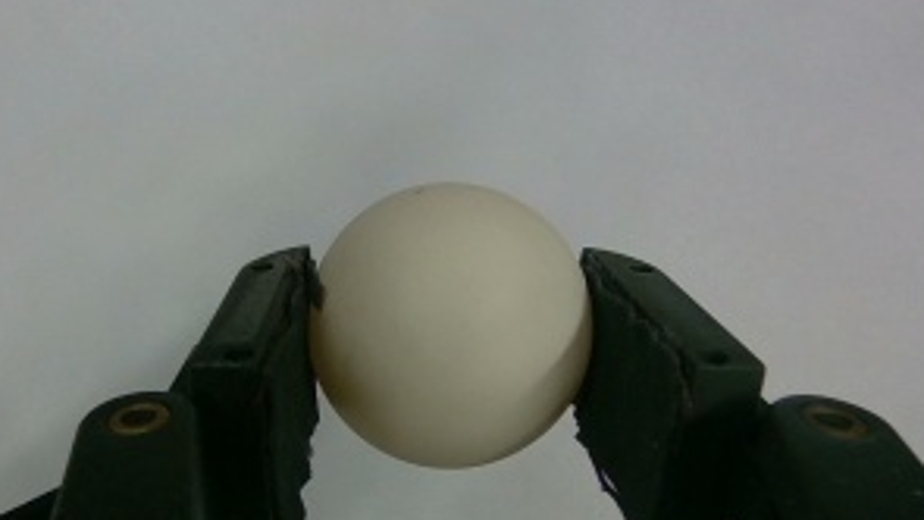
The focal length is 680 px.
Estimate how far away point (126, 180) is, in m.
0.23
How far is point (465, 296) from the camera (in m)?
0.09
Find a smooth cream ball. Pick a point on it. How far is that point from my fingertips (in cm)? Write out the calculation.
Where the fingertips would meet: at (440, 327), depth ≈ 11.4 cm
Smooth cream ball: at (449, 333), depth ≈ 8.5 cm
Ahead = object depth - fingertip depth = 8.5 - 11.4 = -2.9 cm
Right of the fingertips ≈ -0.1 cm
Down from the fingertips ≈ -0.1 cm
Distance = √(ahead² + right² + down²) = √((-2.9)² + (-0.1)² + (-0.1)²) = 2.9 cm
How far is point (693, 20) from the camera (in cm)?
25.0
